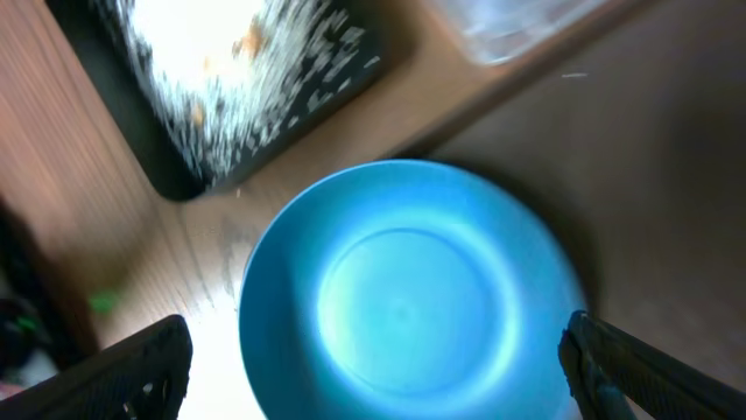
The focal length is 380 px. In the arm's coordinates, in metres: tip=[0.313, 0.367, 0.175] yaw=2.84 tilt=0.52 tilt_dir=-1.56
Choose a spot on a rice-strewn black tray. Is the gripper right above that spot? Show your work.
Rice-strewn black tray: at (89, 29)
Going straight down, the gripper lands at: (413, 273)
Gap right in the picture ≈ -0.267 m
Gap up in the picture ≈ 0.195 m
Picture right, in the arm's axes = (cos(yaw), sin(yaw)) = (cos(2.84), sin(2.84)) = (-0.955, 0.297)
Picture up, in the arm's axes = (-sin(yaw), cos(yaw)) = (-0.297, -0.955)
Move = gap right × picture right + gap up × picture up = -0.267 × (-0.955, 0.297) + 0.195 × (-0.297, -0.955) = (0.197, -0.266) m
Goal = tip + move = (0.313, 0.367) + (0.197, -0.266) = (0.510, 0.101) m
Length of the move = √(0.197² + (-0.266)²) = 0.331 m
Lined up (within 0.02 m)? 0.331 ≥ 0.02, so no
